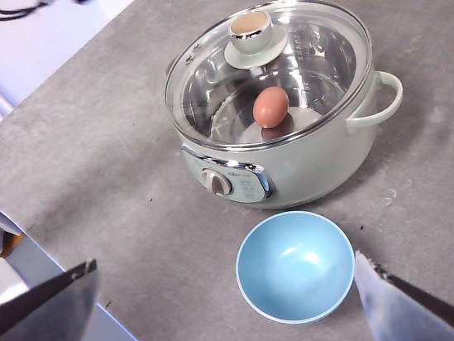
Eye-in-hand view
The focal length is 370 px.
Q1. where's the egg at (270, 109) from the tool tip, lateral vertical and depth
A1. 1.9 inches right, 0.3 inches up and 13.9 inches forward

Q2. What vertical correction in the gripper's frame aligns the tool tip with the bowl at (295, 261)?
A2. 5.9 inches down

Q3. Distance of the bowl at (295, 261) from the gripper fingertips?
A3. 12.0 inches

